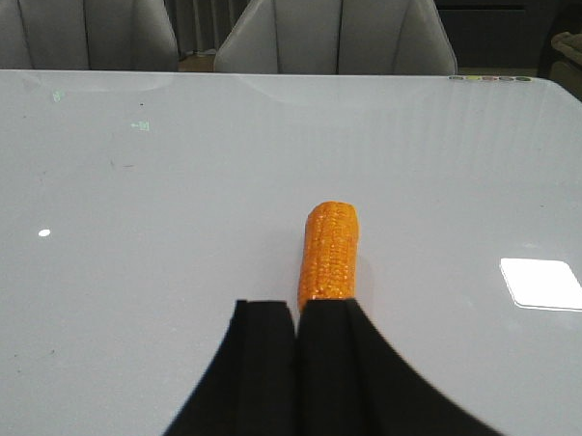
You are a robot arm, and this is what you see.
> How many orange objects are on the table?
Just one.
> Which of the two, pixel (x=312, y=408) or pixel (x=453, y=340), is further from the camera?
pixel (x=453, y=340)
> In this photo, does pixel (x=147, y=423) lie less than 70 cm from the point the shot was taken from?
Yes.
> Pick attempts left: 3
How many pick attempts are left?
There are 3 pick attempts left.
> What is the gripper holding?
The gripper doesn't appear to be holding anything, though its dark tips reach the near end of an orange, corn-like object.
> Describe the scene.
An orange, bumpy object shaped like an ear of corn lies on a pale tabletop, with dark gripper tips in front of it. A white rectangle sits on the table to the right. Grey chair-like shapes are visible behind the table's far edge.
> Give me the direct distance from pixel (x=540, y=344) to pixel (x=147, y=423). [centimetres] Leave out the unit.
25.6
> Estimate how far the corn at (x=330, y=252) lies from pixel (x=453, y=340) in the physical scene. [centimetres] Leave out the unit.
10.1
